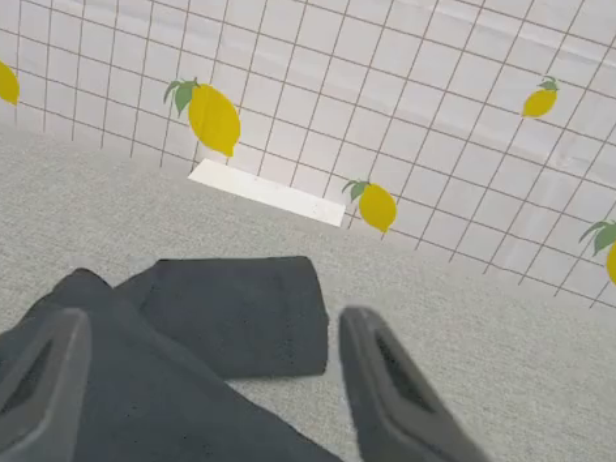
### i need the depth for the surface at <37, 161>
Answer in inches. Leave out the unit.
15.5

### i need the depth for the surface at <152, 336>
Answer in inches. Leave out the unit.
10.0

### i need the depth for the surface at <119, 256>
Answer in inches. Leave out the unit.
12.5

